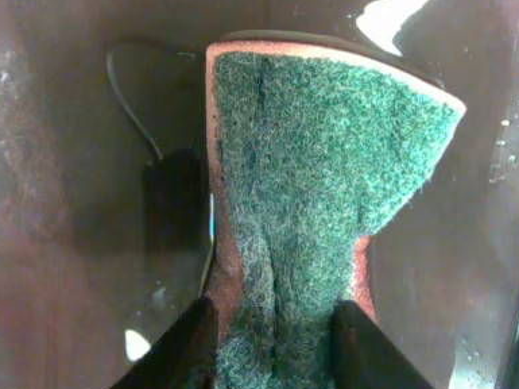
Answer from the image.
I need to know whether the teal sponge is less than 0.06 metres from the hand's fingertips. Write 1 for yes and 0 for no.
1

